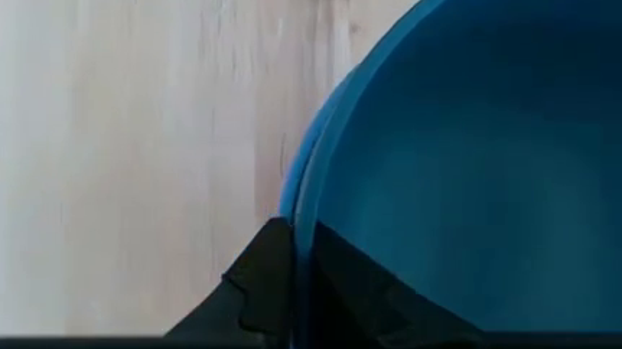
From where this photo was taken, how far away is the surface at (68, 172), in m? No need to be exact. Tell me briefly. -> Measured from the camera, the surface at (68, 172) is 0.21 m away.
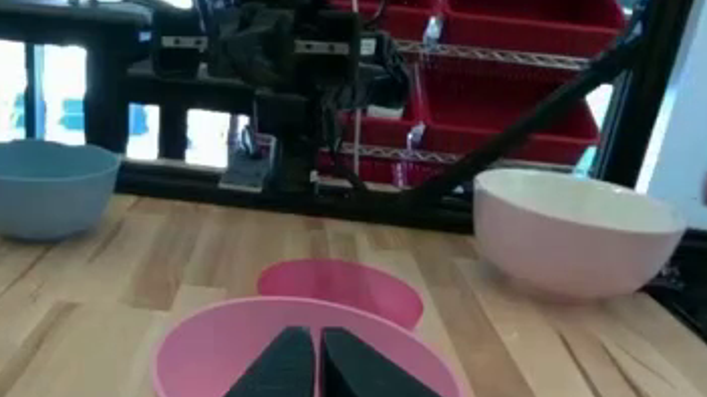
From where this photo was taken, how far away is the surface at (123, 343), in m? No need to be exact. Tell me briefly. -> Measured from the camera, the surface at (123, 343) is 0.42 m away.
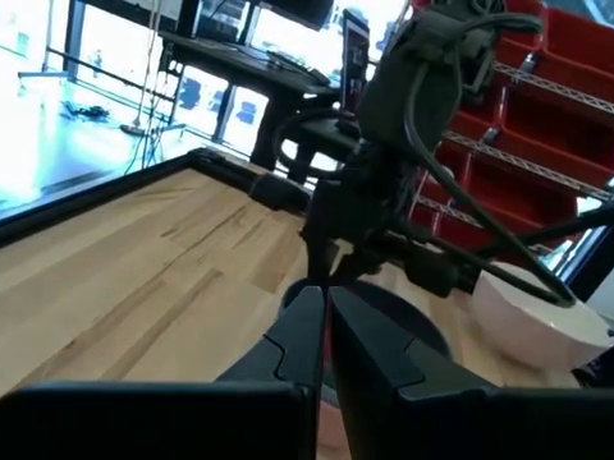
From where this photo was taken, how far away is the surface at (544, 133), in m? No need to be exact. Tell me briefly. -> Measured from the camera, the surface at (544, 133) is 2.09 m away.
